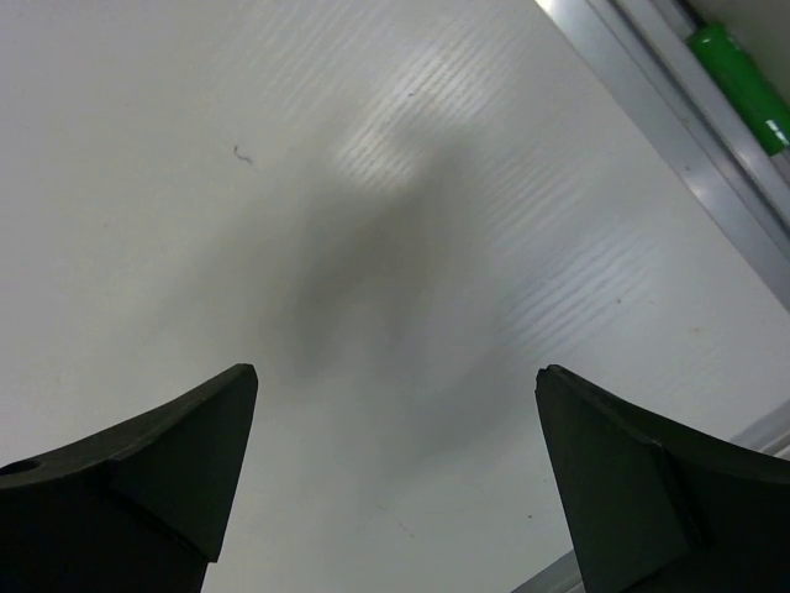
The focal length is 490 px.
### How far do the fingertips need to slide left or right to match up with the green tube?
Right 6.4 inches

### I want to know how far the green tube is from the camera.
Roughly 8.6 inches

